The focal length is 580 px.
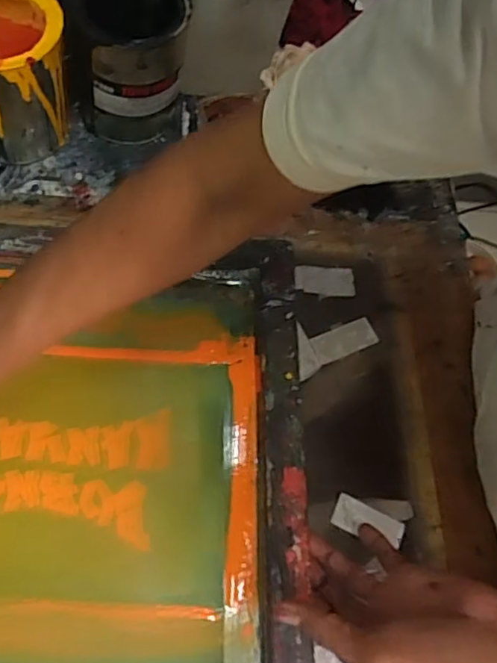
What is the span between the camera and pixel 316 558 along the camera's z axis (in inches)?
19.15

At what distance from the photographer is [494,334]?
558 millimetres

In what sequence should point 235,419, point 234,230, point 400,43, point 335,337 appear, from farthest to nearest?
point 335,337 > point 235,419 > point 234,230 > point 400,43

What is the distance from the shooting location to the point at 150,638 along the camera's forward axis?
1.489 ft

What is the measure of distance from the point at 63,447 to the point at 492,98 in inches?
15.49

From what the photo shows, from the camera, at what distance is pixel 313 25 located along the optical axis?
25.52 inches

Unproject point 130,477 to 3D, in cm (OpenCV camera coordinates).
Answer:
(-10.2, 11.4, 48.4)

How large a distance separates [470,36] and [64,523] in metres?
0.42

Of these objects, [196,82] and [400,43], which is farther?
[196,82]

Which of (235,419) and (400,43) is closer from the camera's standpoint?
(400,43)

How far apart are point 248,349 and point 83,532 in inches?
8.09

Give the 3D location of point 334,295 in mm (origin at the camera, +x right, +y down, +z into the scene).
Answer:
(77, -43, 595)

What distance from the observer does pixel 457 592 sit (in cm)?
40.5

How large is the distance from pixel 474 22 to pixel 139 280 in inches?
9.02

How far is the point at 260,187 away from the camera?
33.9 cm

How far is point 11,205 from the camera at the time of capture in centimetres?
53.9

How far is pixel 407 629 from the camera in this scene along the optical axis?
389mm

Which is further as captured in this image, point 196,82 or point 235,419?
point 196,82

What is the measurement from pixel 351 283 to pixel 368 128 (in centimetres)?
32.7

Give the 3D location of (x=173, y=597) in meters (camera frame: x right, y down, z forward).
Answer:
(-0.064, 0.197, 0.467)

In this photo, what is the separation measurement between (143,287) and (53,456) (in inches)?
7.49

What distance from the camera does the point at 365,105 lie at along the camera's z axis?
0.901 ft

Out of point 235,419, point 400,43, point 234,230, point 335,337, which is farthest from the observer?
point 335,337
